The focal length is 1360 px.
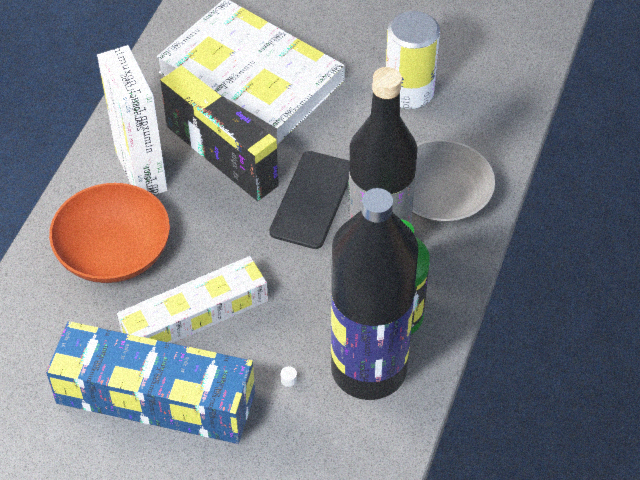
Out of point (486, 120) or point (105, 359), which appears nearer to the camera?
point (105, 359)

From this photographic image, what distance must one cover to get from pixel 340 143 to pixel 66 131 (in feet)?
3.550

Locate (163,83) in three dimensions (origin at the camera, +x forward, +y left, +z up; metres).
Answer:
(1.710, 0.197, 0.197)

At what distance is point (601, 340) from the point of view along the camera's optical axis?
2.412m

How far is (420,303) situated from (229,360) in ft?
0.758

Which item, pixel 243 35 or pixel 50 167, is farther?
pixel 50 167

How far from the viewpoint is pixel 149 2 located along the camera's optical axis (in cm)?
292.2

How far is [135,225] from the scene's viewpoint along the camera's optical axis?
5.517 ft

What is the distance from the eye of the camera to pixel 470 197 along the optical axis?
5.599 ft

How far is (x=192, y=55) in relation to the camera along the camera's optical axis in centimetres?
181.8

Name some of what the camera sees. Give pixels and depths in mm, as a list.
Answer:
- bottle (372, 299): 1377 mm
- box (197, 303): 1572 mm

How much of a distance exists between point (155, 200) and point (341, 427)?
37.0 cm

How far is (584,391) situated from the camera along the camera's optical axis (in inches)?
92.52

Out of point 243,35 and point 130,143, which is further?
point 243,35

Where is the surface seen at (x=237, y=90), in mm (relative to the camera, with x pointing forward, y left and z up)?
(1781, 108, 196)

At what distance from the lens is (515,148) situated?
1761 millimetres

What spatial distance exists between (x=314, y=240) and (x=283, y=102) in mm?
211

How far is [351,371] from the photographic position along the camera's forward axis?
59.11 inches
